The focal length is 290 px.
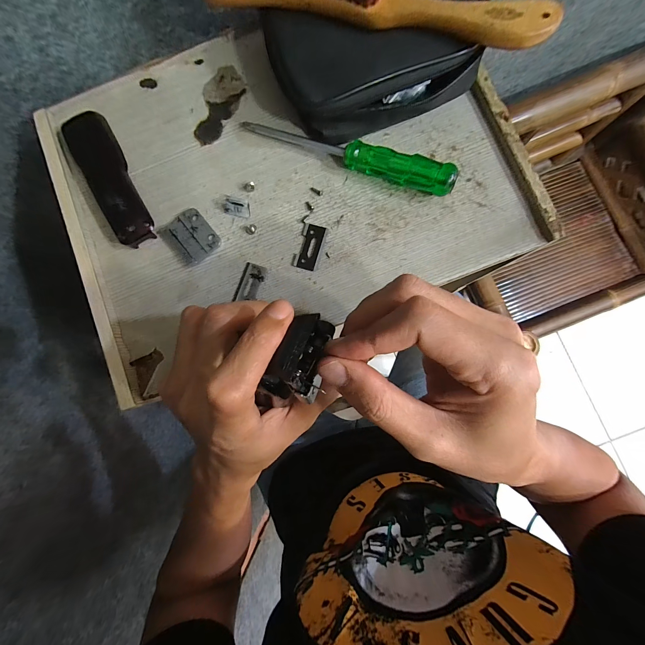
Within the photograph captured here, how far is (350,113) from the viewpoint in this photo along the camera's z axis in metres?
0.230

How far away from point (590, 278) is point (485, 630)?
89.4cm

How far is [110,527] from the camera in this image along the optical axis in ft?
1.371

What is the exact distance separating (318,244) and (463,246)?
0.124m

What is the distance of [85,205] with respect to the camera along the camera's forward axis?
272mm

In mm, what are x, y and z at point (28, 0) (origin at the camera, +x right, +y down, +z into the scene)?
(-237, -260, 233)

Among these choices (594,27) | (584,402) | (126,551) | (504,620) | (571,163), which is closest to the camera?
(504,620)

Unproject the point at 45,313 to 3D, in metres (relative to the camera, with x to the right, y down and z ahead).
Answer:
(-0.437, -0.015, 0.457)

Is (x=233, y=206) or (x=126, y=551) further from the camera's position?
(x=126, y=551)

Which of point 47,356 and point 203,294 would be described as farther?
point 47,356

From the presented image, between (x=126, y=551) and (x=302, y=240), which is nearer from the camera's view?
(x=302, y=240)

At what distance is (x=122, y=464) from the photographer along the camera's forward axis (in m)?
0.480

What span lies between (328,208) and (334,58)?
102 mm

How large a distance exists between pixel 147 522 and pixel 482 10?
2.380ft

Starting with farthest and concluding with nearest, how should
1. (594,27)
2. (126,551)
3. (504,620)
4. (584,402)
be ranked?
(584,402) > (594,27) > (126,551) > (504,620)

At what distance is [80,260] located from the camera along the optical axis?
10.18 inches

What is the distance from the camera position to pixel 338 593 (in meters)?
0.249

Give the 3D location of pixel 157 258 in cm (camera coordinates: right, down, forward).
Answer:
(-15.0, -5.9, 26.4)

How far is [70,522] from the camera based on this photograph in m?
0.375

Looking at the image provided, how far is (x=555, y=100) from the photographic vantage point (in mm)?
501

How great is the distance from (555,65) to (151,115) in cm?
68.3

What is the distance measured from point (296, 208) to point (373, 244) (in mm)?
77

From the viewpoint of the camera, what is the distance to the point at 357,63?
0.213m
